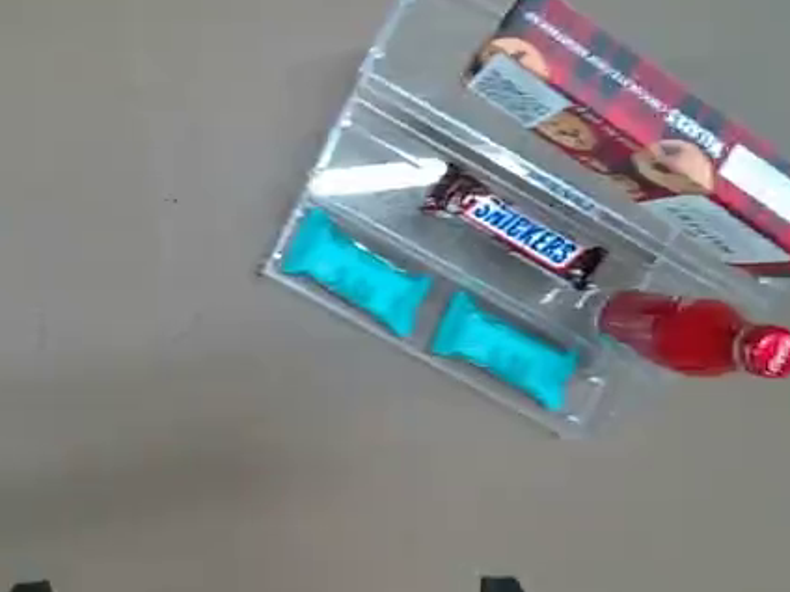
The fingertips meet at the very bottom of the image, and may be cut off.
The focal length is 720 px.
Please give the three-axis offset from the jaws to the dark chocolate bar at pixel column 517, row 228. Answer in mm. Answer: 158 millimetres to the right, then 85 millimetres up, then 393 millimetres forward
